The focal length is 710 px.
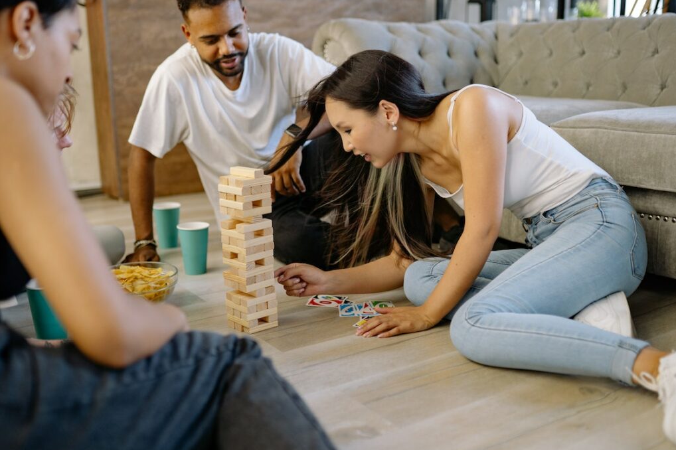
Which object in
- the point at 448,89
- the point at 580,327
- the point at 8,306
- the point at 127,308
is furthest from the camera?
the point at 448,89

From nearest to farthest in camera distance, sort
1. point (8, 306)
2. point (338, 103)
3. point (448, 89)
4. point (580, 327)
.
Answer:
point (580, 327) → point (338, 103) → point (8, 306) → point (448, 89)

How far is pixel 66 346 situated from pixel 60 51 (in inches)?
15.1

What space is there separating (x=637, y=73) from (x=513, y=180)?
1511 millimetres

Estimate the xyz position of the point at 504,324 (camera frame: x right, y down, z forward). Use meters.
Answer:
(0.34, 0.21, 1.48)

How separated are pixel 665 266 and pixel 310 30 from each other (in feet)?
8.46

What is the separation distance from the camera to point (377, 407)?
140 cm

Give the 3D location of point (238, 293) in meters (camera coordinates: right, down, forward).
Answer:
(-0.26, 0.18, 1.85)

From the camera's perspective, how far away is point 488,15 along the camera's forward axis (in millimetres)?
4455

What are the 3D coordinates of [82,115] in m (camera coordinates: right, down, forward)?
(-1.38, -0.59, 3.82)

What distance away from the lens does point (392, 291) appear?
214cm

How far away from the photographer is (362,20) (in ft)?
10.3

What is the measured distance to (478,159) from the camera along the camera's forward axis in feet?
5.31

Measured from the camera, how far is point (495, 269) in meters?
1.93

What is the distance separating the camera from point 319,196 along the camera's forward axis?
2433 mm

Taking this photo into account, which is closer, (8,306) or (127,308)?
(127,308)

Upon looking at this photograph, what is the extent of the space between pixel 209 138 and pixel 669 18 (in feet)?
6.28

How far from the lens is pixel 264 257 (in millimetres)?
1800

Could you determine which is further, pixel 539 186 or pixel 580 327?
pixel 539 186

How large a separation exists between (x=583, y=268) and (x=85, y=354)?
3.72 ft

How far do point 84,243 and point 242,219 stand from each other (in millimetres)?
958

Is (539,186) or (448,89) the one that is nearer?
(539,186)

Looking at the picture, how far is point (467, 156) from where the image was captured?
1627mm
